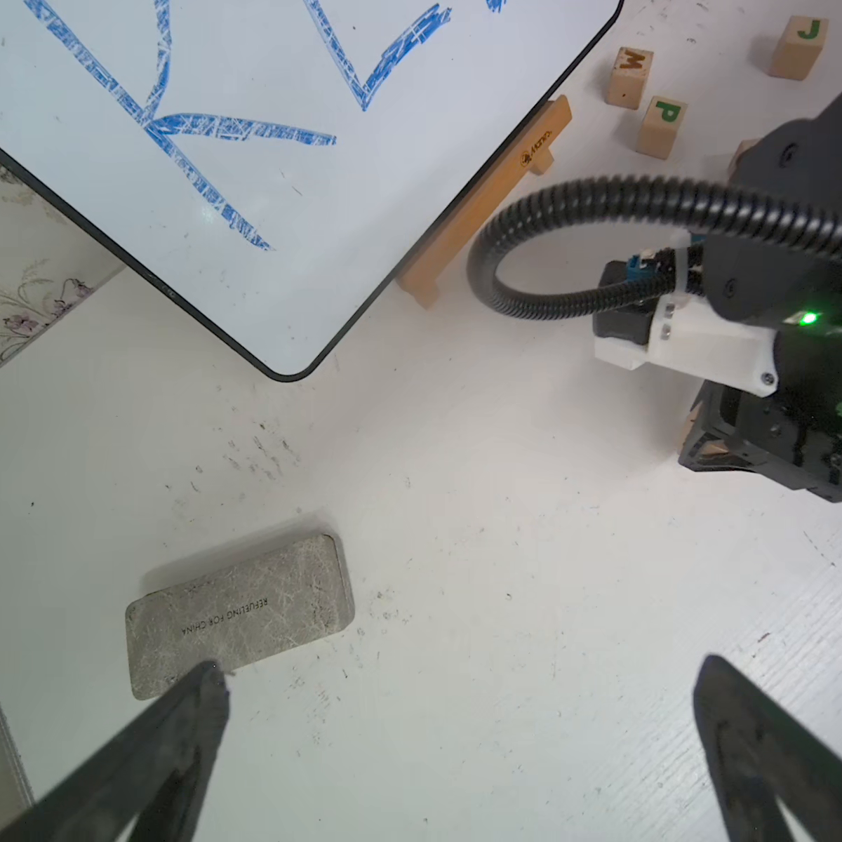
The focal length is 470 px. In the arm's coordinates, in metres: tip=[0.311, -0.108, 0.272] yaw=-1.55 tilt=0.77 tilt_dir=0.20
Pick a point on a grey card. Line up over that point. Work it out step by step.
Grey card: pixel (237, 615)
Where the gripper would land: (523, 596)
Error right in the picture ~ -0.201 m
Error up in the picture ~ -0.013 m
Picture right, in the arm's axes = (cos(yaw), sin(yaw)) = (cos(-1.55), sin(-1.55)) = (0.021, -1.000)
Picture up, in the arm's axes = (-sin(yaw), cos(yaw)) = (1.000, 0.021)
Move = error right * picture right + error up * picture up = -0.201 * (0.021, -1.000) + (-0.013) * (1.000, 0.021) = (-0.017, 0.201) m
New position = tip + move = (0.311, -0.108) + (-0.017, 0.201) = (0.294, 0.093) m
Length of the move = sqrt((-0.017)**2 + 0.201**2) = 0.202 m
Lined up to begin with (within 0.02 m)? 0.202 >= 0.02, so no
